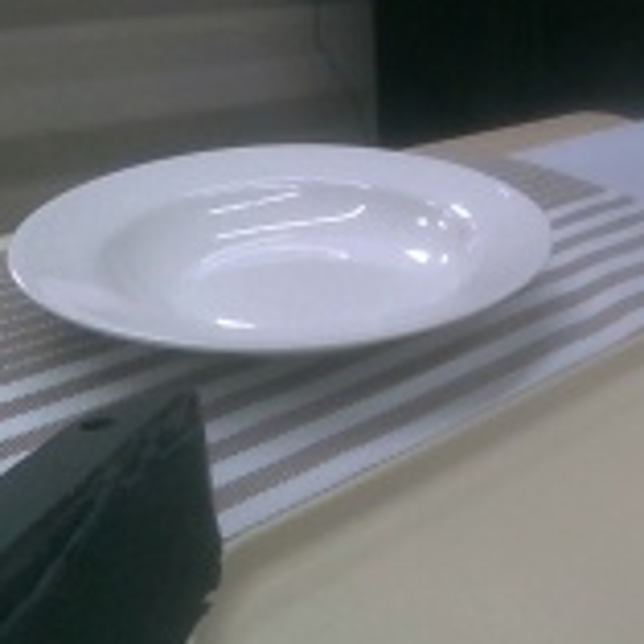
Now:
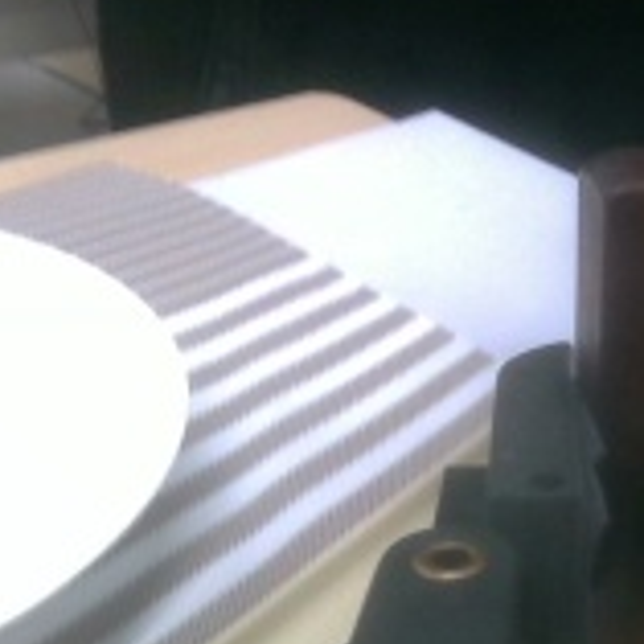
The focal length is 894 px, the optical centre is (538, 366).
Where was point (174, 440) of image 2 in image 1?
[549, 245]
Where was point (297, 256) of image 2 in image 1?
[598, 189]
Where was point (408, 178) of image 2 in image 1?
out of view
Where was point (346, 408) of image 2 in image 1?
out of view
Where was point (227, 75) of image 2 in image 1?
hidden
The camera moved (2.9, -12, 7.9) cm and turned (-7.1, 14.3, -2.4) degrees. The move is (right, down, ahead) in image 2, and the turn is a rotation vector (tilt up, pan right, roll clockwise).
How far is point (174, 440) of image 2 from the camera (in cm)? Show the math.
In image 1: (549, 245)
Lens distortion: small
With the camera's turn undone = (549, 245) rotated by (7.1, -14.3, 2.4) degrees = (327, 120)
Disparity in y = 120 − 440 = -320 px
Pixels from centre = 120 − 366 = -246 px
Depth = (focal length × move down − pixels from centre × move ahead) ÷ disparity = (894 × (-12) − (-246) × 7.9) ÷ (-320) = (-10728 − (-1943.4)) ÷ (-320) = -8784.6 ÷ (-320) = 27.5 cm
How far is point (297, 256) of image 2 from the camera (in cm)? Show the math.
In image 1: (598, 189)
Lens distortion: small
With the camera's turn undone = (598, 189) rotated by (7.1, -14.3, 2.4) degrees = (381, 65)
Disparity in y = 65 − 256 = -191 px
Pixels from centre = 65 − 366 = -301 px
Depth = (focal length × move down − pixels from centre × move ahead) ÷ disparity = (894 × (-12) − (-301) × 7.9) ÷ (-191) = (-10728 − (-2377.9)) ÷ (-191) = -8350.1 ÷ (-191) = 43.7 cm
